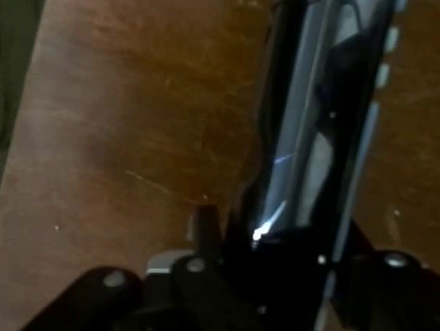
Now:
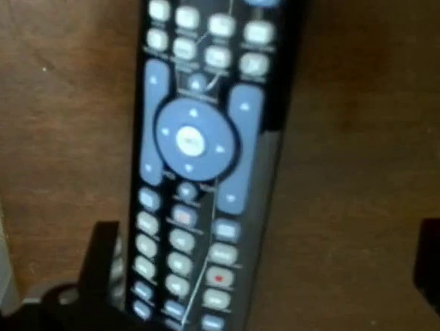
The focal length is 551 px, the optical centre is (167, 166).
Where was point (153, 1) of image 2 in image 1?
moved
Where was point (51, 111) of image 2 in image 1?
[47, 261]
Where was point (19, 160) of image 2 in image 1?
[2, 294]
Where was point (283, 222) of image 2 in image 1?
out of view
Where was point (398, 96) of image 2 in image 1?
hidden
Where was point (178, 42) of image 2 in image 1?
moved
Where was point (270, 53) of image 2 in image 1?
moved
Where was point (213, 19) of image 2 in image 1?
moved
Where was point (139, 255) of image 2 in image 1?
out of view
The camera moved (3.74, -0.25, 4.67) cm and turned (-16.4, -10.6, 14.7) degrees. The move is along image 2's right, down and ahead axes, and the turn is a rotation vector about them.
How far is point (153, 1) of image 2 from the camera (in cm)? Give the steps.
Match in image 1: it moved, so can't triangulate
Depth ≈ 14.8 cm
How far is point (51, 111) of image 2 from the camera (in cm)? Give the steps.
Match in image 1: (47, 261)
Lens distortion: small
With the camera's turn undone = (47, 261) rotated by (16.4, 10.6, -14.7) degrees = (158, 117)
Shift in x = 158 - 51 = 107 px
Pixels from centre = 158 - 167 = -9 px
Depth = (focal length × move right - pixels from centre × move ahead) / shift = (551 × 3.74 - (-9) × 4.67) / 107 = (2060.74 - (-42.03)) / 107 = 2102.77 / 107 = 19.7 cm
